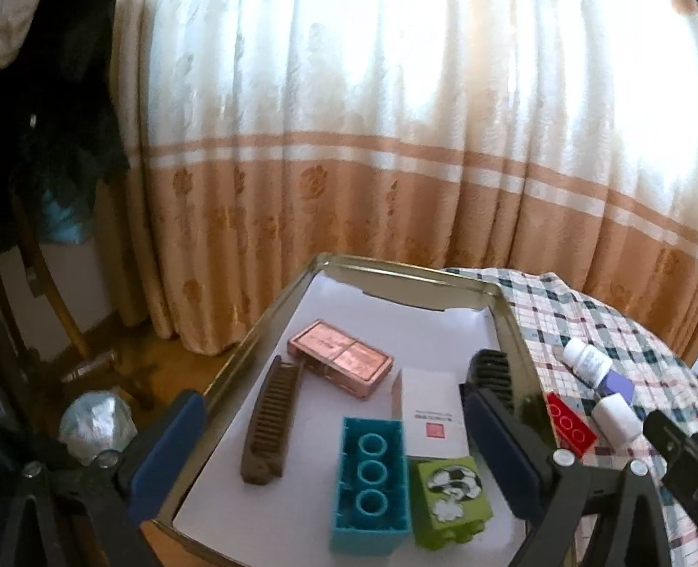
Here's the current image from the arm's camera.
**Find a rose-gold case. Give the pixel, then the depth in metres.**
342,365, 0.218 m

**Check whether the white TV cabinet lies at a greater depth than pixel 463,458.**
Not visible.

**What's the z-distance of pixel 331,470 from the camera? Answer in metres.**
0.158 m.

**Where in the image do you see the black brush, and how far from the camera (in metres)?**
490,376, 0.180 m

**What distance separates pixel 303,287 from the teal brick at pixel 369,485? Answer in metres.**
0.215 m.

